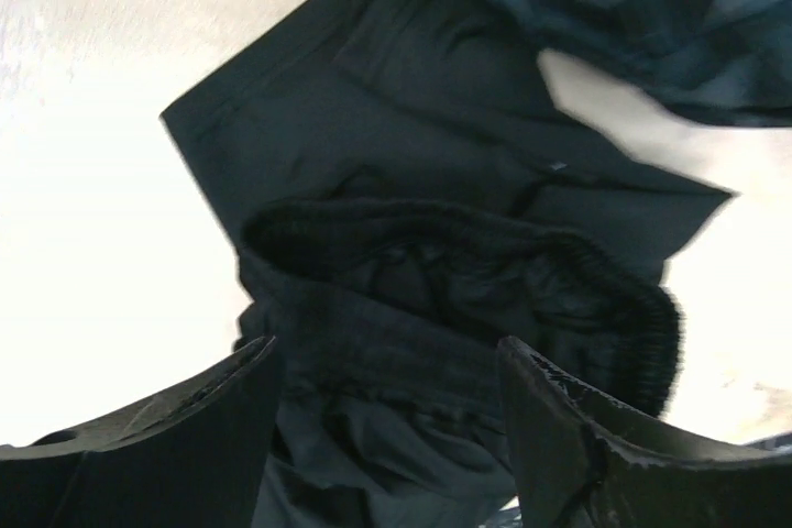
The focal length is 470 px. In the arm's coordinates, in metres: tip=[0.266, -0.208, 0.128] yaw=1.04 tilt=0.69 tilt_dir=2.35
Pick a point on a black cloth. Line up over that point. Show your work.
Black cloth: pixel (443, 222)
Spot straight below the gripper: (365, 300)
Error right in the picture ≈ 0.038 m
Error up in the picture ≈ 0.033 m
Picture right, in the arm's axes = (cos(yaw), sin(yaw)) = (cos(1.04), sin(1.04)) = (0.506, 0.862)
Picture up, in the arm's axes = (-sin(yaw), cos(yaw)) = (-0.862, 0.506)
Move = error right × picture right + error up × picture up = 0.038 × (0.506, 0.862) + 0.033 × (-0.862, 0.506) = (-0.009, 0.049) m
New position = tip + move = (0.266, -0.208) + (-0.009, 0.049) = (0.257, -0.159) m
Length of the move = √((-0.009)² + 0.049²) = 0.050 m
Lined up before the move (within 0.02 m)? 0.050 ≥ 0.02, so no
